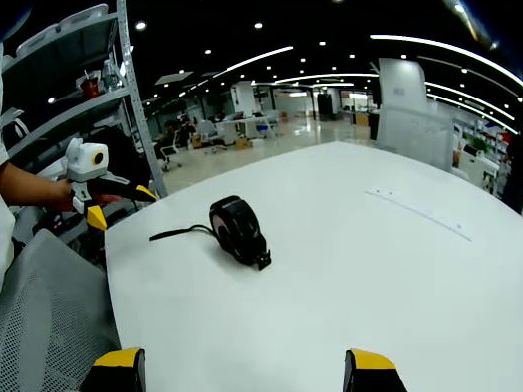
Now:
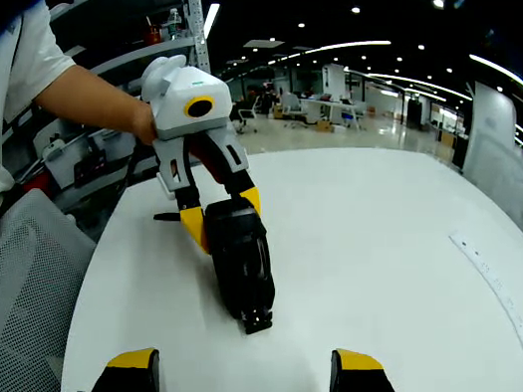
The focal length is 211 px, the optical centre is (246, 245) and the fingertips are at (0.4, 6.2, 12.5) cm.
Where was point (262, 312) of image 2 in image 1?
[263, 254]
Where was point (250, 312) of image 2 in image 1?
[257, 257]
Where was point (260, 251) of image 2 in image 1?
[254, 215]
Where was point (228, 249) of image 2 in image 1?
[238, 220]
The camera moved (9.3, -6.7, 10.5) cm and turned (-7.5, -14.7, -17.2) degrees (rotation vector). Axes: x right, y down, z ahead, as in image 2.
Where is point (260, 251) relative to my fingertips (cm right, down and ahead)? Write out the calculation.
In image 1: (254, 215)
Lens distortion: small
With the camera's turn undone = (254, 215) rotated by (7.5, 14.7, 17.2) degrees = (324, 197)
Disparity in x = 324 - 260 = 64 px
Pixels from centre = 324 - 246 = 78 px
Depth = (focal length × move right - pixels from centre × move ahead) / disparity = (211 × 9.3 - 78 × 10.5) / 64 = (1962.3 - 819) / 64 = 1143.3 / 64 = 17.9 cm
Right of the camera = (x - centre x) × depth / focal length = (260 - 246) × 17.9 / 211 = 1.2 cm
Down from the camera = (y - centre y) × depth / focal length = (251 - 245) × 17.9 / 211 = 0.5 cm
Offset = (right, down, depth) - fingertips = (1.2, 0.5, 17.9) - (0.4, 6.2, 12.5) = (0.8, -5.7, 5.4) cm
Between the fingers? no
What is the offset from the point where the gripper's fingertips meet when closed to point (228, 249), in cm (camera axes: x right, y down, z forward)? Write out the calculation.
In image 1: (238, 220)
Lens distortion: small
With the camera's turn undone = (238, 220) rotated by (7.5, 14.7, 17.2) degrees = (305, 198)
Disparity in x = 305 - 228 = 77 px
Pixels from centre = 305 - 246 = 59 px
Depth = (focal length × move right - pixels from centre × move ahead) / disparity = (211 × 9.3 - 59 × 10.5) / 77 = (1962.3 - 619.5) / 77 = 1342.8 / 77 = 17.4 cm
Right of the camera = (x - centre x) × depth / focal length = (228 - 246) × 17.4 / 211 = -1.5 cm
Down from the camera = (y - centre y) × depth / focal length = (249 - 245) × 17.4 / 211 = 0.3 cm
Offset = (right, down, depth) - fingertips = (-1.5, 0.3, 17.4) - (0.4, 6.2, 12.5) = (-1.9, -5.9, 4.9) cm
Between the fingers? no
